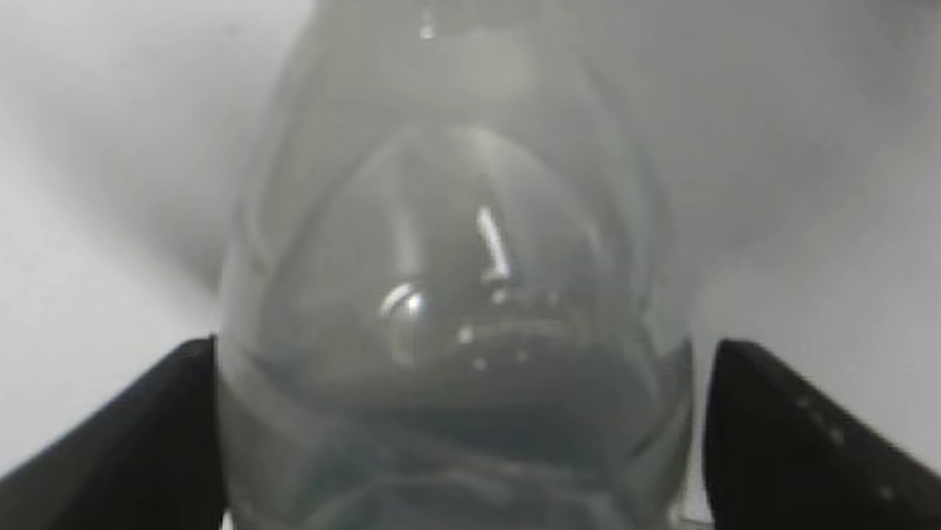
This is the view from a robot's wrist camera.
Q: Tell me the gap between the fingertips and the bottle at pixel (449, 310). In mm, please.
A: 15 mm
